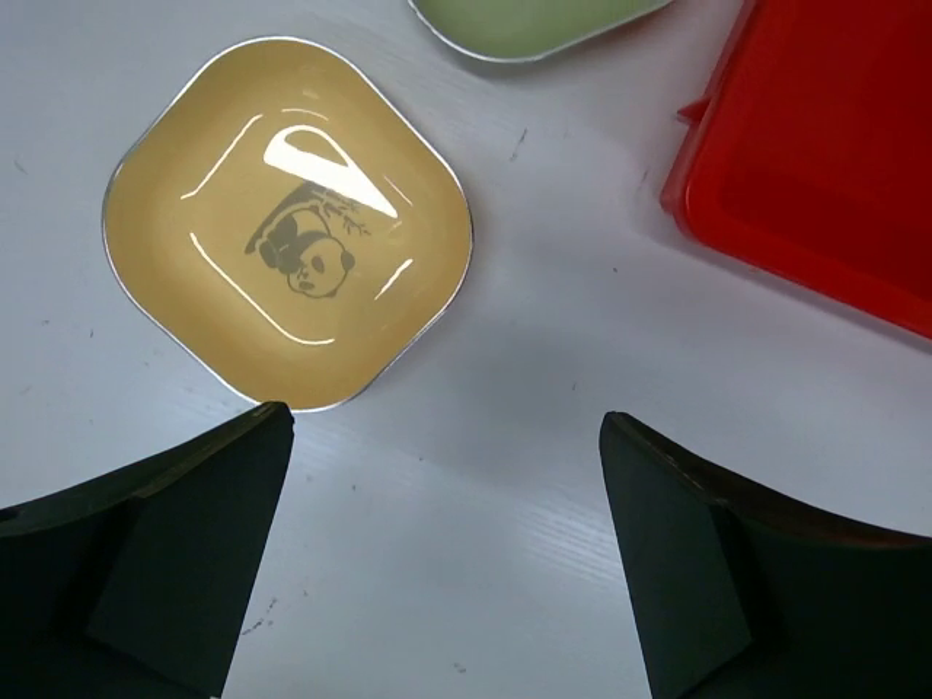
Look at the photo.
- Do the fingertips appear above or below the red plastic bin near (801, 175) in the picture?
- below
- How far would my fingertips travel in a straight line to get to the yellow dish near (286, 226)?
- 6.8 inches
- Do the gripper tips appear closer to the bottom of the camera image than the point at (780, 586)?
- no
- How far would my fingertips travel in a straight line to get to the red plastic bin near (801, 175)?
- 9.6 inches
